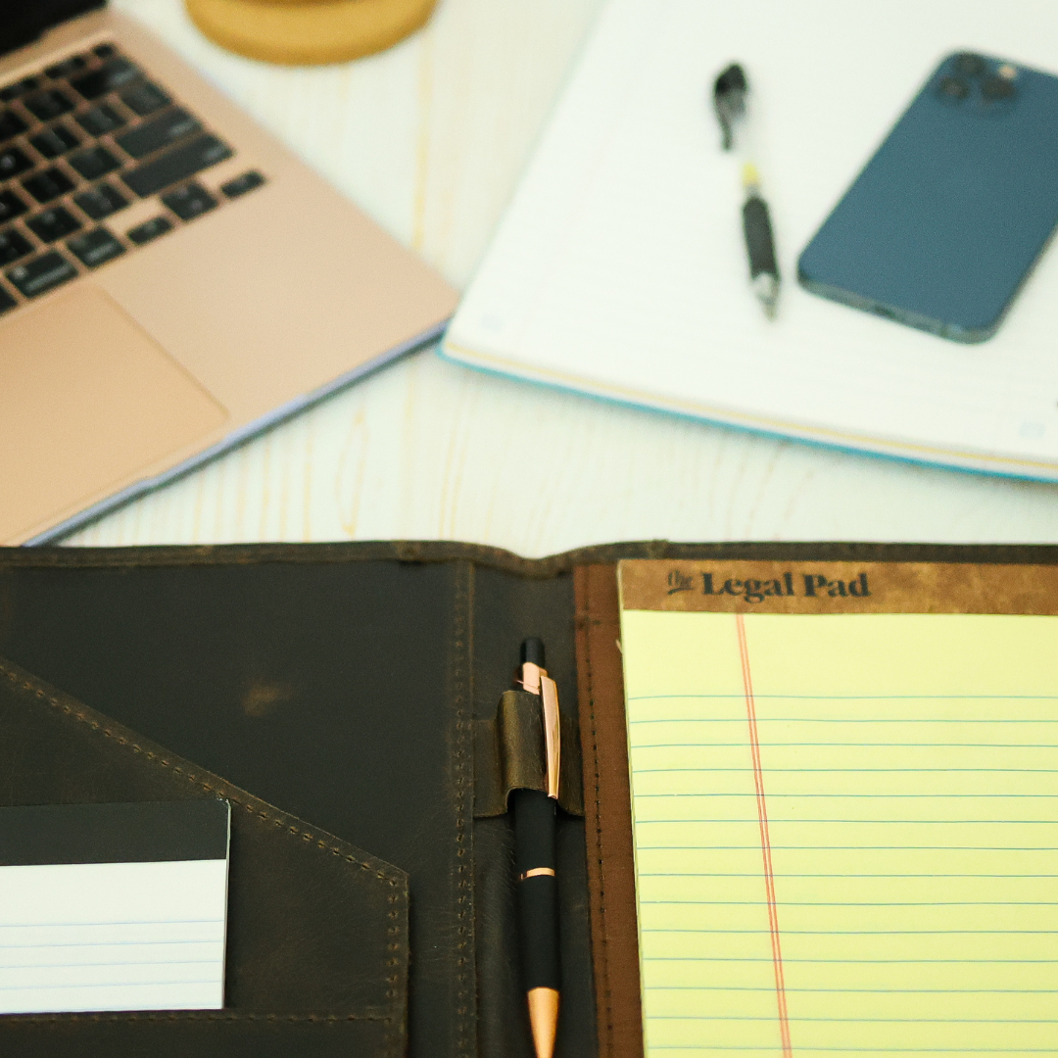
**Question:** Jaw opening for the rose gold pen clip at pixel x=551, y=719? Report lengths in m. Tell me briefly.
**Answer:** Maybe 0.004 m.

**Question:** how big is the rose gold pen clip at pixel x=551, y=719 lengthwise
Report lengths in m. Tell me briefly.
**Answer:** Around 0.040 m long.

**Question:** What is the real-world size of the laptop key at pixel x=175, y=166 at its longest? Report lengths in m. Tell me briefly.
**Answer:** Probably 0.039 m.

